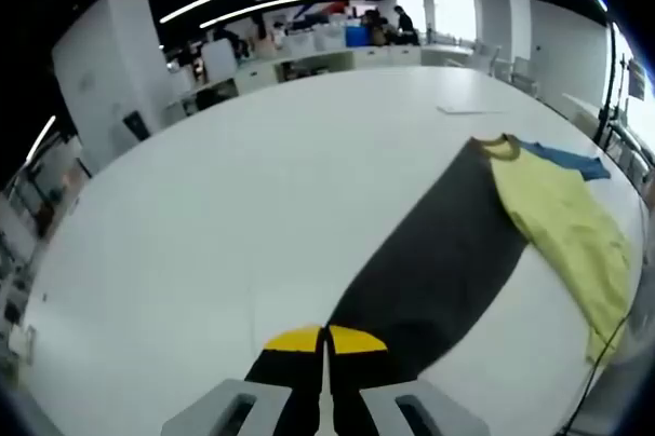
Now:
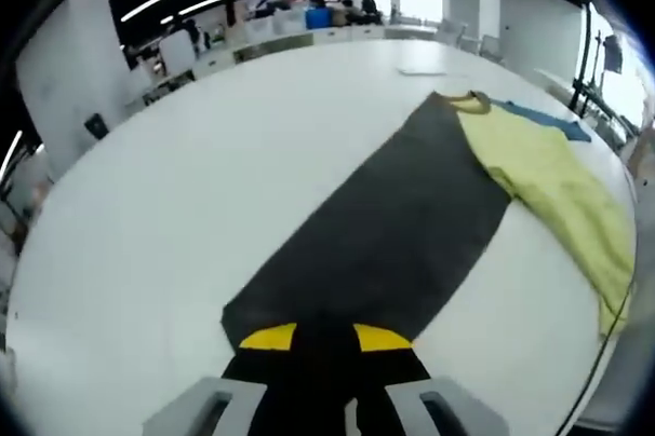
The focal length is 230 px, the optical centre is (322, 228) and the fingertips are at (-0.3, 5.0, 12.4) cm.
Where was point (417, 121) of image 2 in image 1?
[455, 169]
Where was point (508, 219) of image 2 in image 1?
[521, 258]
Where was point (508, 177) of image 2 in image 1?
[526, 223]
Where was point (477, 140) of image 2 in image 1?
[504, 187]
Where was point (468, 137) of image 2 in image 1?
[497, 183]
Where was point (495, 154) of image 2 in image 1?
[518, 201]
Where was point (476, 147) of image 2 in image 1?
[502, 193]
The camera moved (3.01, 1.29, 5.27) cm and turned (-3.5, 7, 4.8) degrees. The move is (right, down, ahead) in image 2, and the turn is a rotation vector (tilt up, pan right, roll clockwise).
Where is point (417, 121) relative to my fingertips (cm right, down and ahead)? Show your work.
Same point in image 1: (455, 169)
Lens distortion: too large to triangulate
Depth ~ 24.7 cm
Right of the camera ~ 11.9 cm
Down from the camera ~ -13.4 cm
From the fingertips = (right, down, depth) - fingertips = (11.9, -13.4, 24.7) - (-0.3, 5.0, 12.4) = (12.2, -18.4, 12.3) cm
Would the fingertips close on that exact spot? no
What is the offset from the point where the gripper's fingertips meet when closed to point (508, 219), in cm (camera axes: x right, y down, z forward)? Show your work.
Same point in image 1: (521, 258)
Lens distortion: too large to triangulate
Depth ~ 15.1 cm
Right of the camera ~ 16.2 cm
Down from the camera ~ -0.8 cm
From the fingertips = (right, down, depth) - fingertips = (16.2, -0.8, 15.1) - (-0.3, 5.0, 12.4) = (16.5, -5.8, 2.7) cm
Would the fingertips close on that exact spot? no
